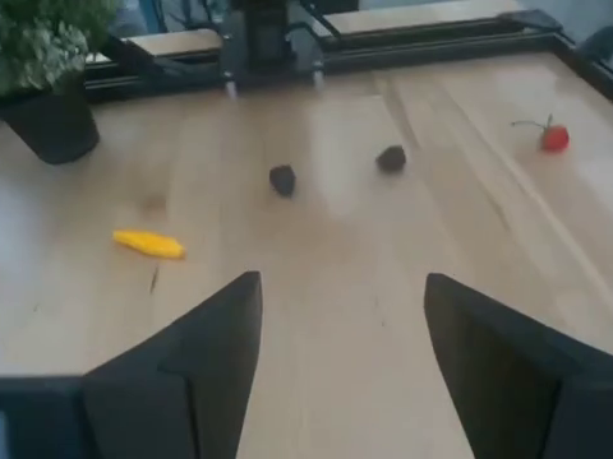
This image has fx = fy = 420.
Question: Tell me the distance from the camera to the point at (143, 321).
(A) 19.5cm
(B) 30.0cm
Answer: B

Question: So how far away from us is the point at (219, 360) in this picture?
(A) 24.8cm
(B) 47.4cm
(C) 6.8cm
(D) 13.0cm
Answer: C

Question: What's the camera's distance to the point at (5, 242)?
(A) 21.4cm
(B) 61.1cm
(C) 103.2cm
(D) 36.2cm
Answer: D

